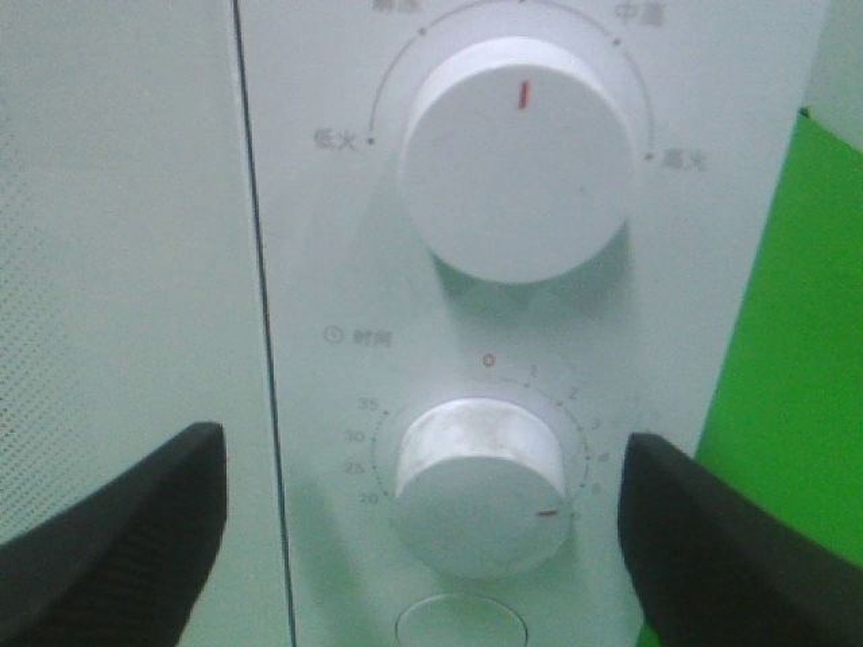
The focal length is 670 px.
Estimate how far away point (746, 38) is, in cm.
10.7
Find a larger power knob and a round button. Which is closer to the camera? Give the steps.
Larger power knob: pixel (519, 161), depth ≈ 10.2 cm
Round button: pixel (459, 624), depth ≈ 17.8 cm
Comparison: 10.2 < 17.8
Closer to the camera: larger power knob
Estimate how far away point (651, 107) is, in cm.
11.2
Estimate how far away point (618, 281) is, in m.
0.127
